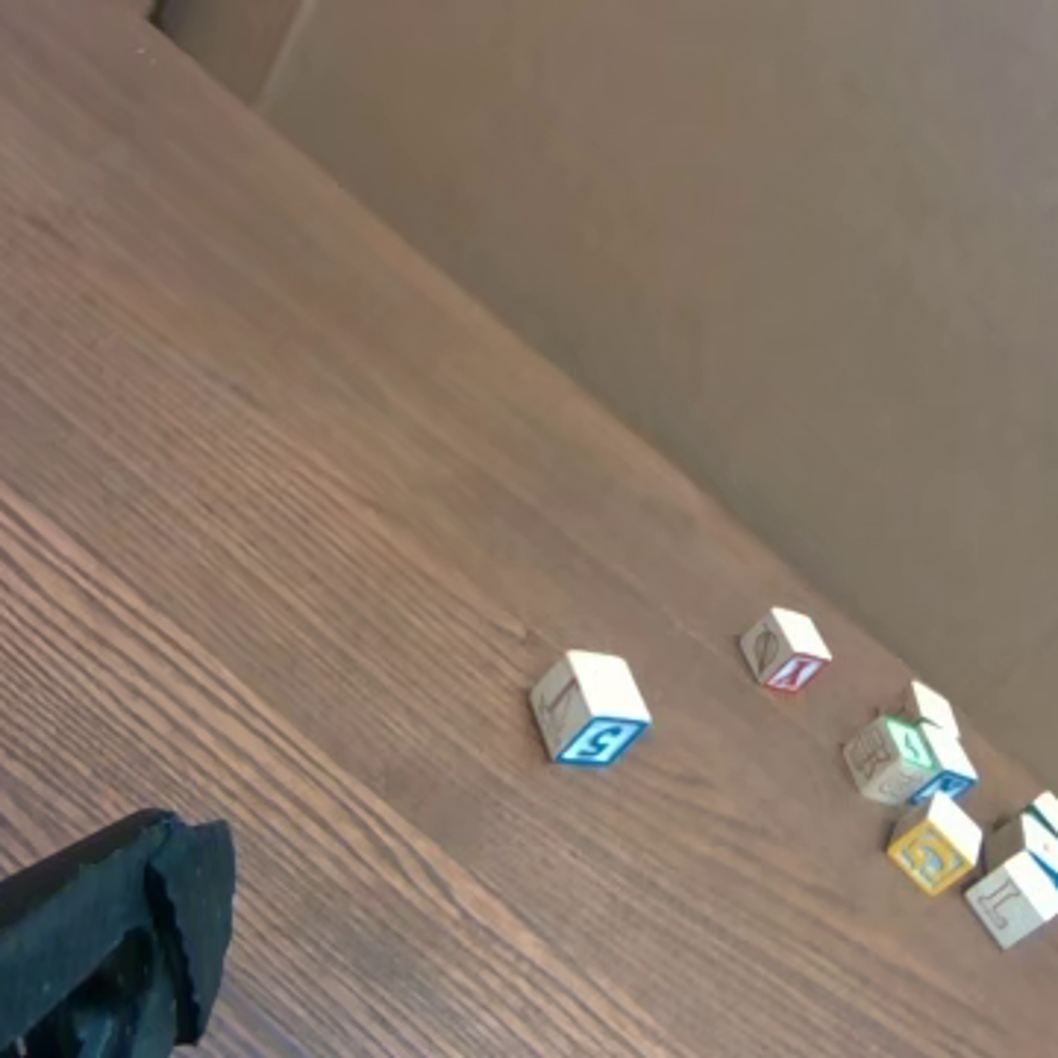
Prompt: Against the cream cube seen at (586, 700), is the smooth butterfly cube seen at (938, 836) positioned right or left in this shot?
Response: Right

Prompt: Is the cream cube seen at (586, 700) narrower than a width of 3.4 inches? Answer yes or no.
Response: Yes

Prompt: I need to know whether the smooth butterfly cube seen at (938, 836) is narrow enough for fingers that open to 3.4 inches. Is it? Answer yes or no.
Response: Yes

